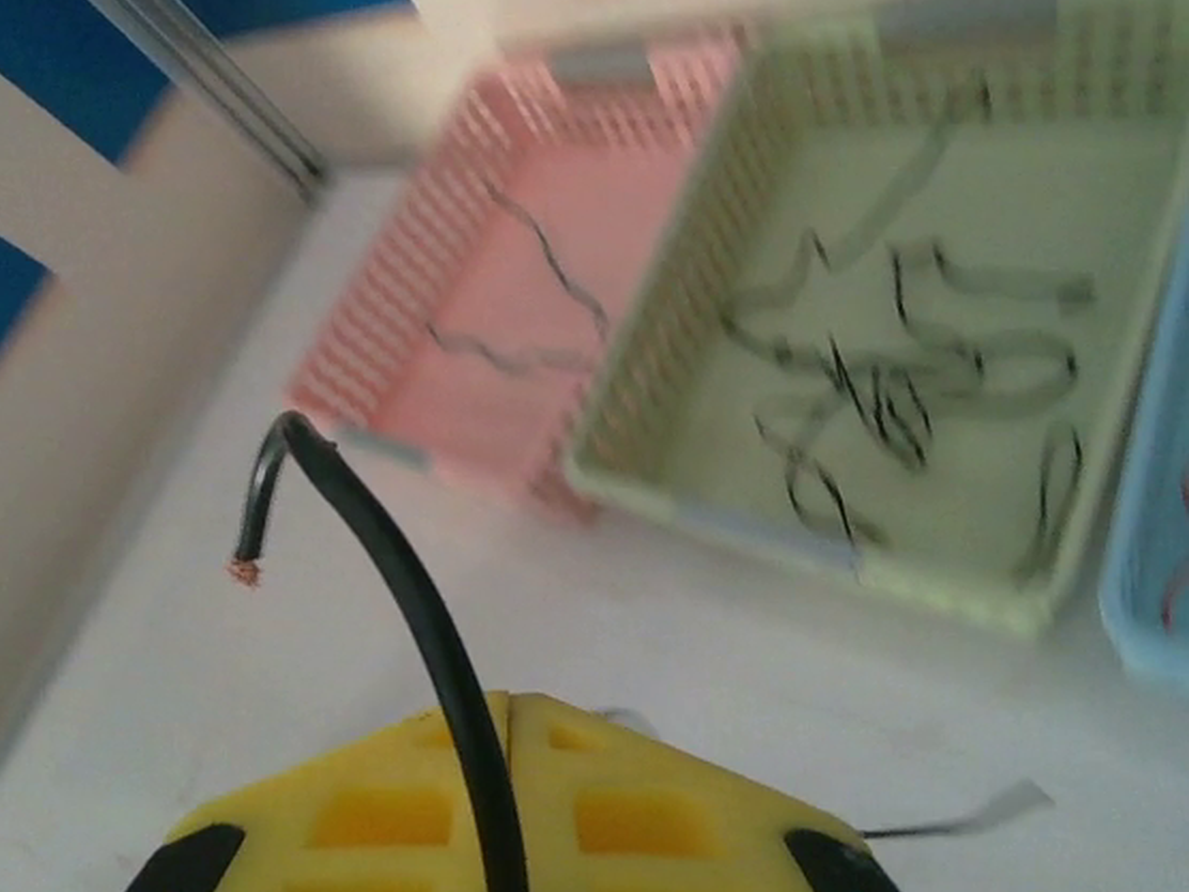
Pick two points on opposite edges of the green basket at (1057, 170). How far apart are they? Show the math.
Real size ~ 22.1 cm
Opposite edges: (689, 182), (1150, 320)
Apparent size = sqrt((1150 - 689)**2 + (320 - 182)**2) = 481 px
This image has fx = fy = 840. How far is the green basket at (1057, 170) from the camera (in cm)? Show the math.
Distance = focal length * real size / apparent size = 840 * 22.1 / 481 = 38.6 cm
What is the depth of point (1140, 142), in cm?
40.6
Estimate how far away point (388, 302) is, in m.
0.58
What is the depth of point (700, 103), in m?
0.52
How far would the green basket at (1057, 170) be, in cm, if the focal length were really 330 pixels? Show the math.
Distance = focal length * real size / apparent size = 330 * 22.1 / 481 = 15.2 cm
